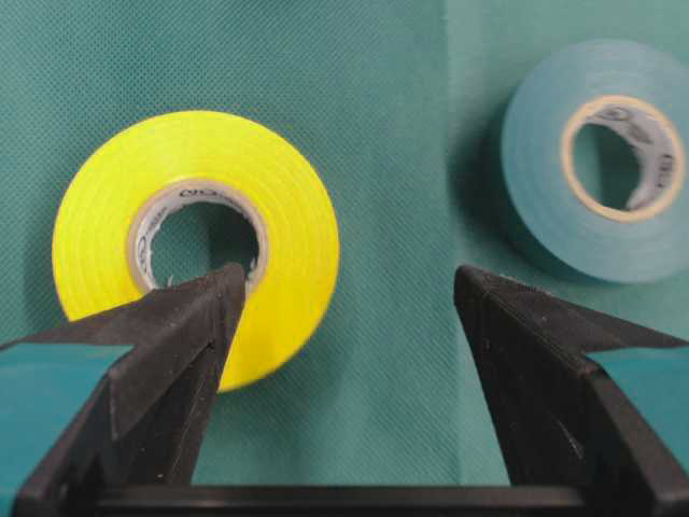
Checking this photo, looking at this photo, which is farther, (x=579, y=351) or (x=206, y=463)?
(x=206, y=463)

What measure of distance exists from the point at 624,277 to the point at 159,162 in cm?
13.0

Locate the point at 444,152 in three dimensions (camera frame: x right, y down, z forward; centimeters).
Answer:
(3.4, -3.1, 20.8)

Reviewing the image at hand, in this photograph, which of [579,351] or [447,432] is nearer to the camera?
[579,351]

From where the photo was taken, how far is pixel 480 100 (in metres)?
0.212

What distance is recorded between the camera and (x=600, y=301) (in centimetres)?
20.7

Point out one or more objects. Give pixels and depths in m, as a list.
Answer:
- yellow roll (291, 217): 0.182 m
- teal roll (537, 183): 0.190 m

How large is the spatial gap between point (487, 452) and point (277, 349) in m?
0.070

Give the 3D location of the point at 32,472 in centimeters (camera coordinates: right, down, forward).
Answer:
(-4.0, 2.9, 9.0)

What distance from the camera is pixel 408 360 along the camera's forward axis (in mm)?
198

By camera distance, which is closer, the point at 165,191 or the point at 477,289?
the point at 477,289

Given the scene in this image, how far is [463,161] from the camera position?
208 mm

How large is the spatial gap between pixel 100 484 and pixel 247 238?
0.355 feet

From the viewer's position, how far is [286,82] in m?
0.206

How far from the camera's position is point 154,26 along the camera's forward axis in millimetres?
204

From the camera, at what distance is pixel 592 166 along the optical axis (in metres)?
0.211

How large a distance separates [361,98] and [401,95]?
0.012 meters

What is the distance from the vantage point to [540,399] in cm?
11.0
